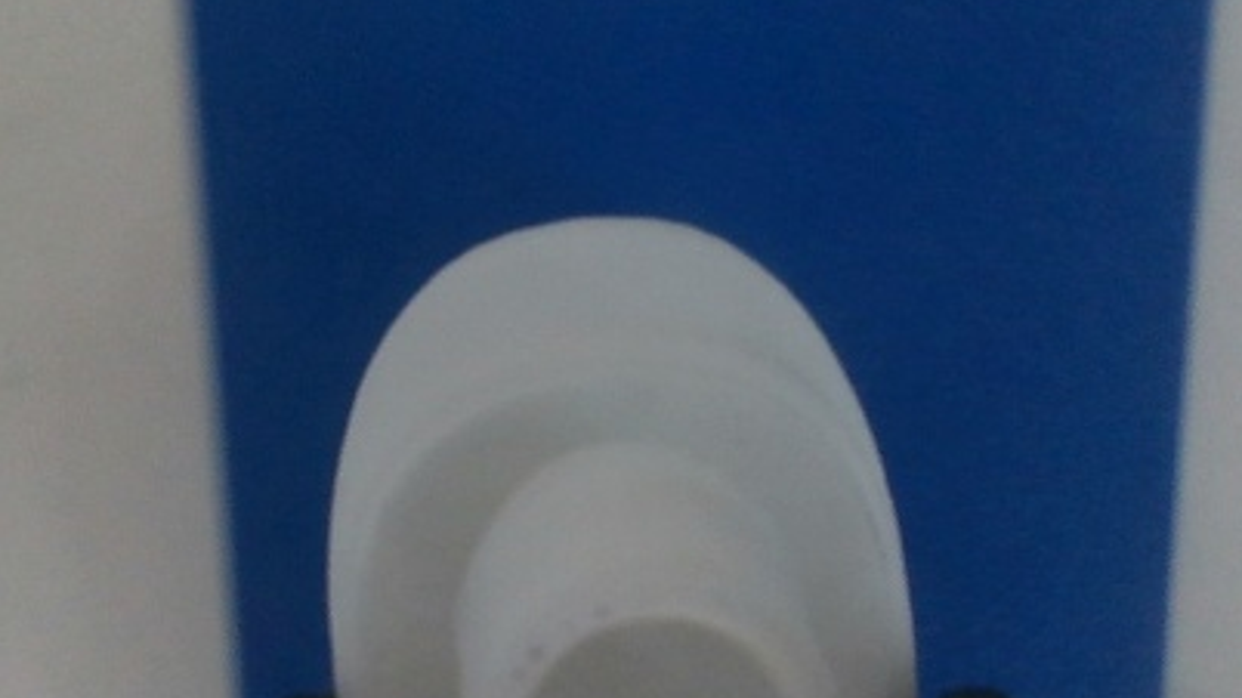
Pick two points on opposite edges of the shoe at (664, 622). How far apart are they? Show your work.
True span ≈ 6.4 cm
Edge pixels: (330, 639), (910, 611)
Span in pixels = √((910 − 330)² + (639 − 611)²) = 581 px
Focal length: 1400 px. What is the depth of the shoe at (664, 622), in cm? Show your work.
Distance = focal length × true span ÷ span in pixels = 1400 × 6.4 ÷ 581 = 15.4 cm
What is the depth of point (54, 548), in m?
0.155
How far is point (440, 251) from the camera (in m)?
0.145
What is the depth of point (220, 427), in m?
0.151
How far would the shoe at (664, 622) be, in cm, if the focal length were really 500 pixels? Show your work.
Distance = focal length × true span ÷ span in pixels = 500 × 6.4 ÷ 581 = 5.5 cm
